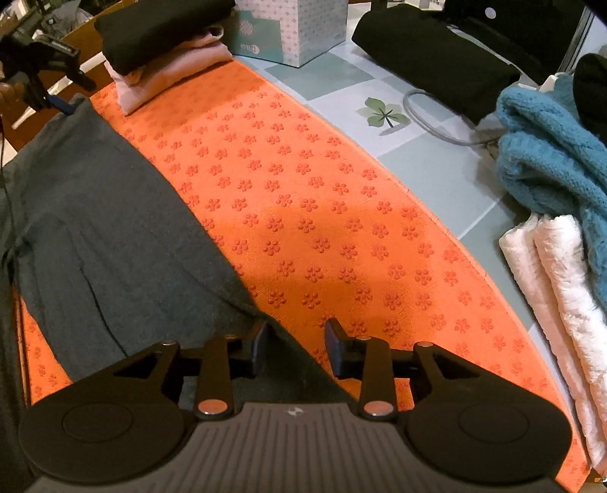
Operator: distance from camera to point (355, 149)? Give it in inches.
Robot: Roughly 8.8 in from the viewpoint.
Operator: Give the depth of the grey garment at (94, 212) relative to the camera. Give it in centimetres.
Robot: About 20.6 cm from the camera.
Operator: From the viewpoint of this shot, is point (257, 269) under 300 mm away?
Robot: Yes
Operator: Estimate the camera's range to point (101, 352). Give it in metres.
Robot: Estimated at 0.159 m.
